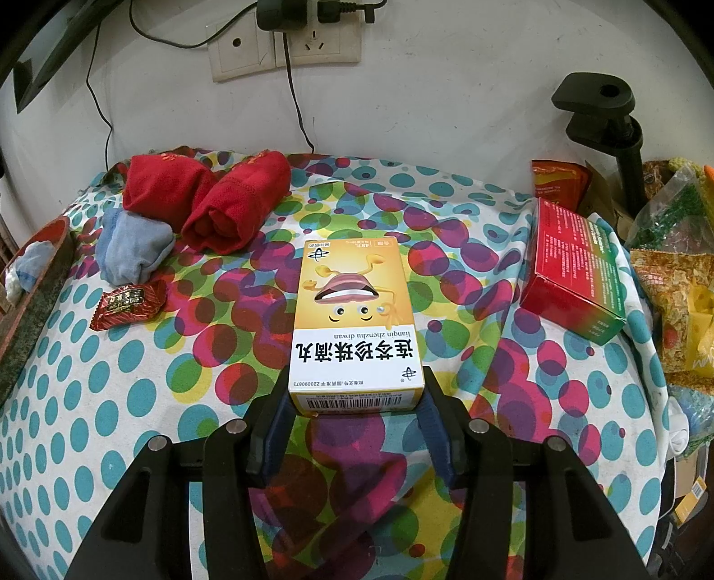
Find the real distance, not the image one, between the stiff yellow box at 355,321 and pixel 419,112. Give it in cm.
22.7

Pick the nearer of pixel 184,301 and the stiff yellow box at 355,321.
stiff yellow box at 355,321

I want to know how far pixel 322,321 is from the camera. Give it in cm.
11.4

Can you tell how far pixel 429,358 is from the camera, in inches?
5.2

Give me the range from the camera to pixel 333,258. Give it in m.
0.138

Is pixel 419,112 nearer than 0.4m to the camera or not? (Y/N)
Y

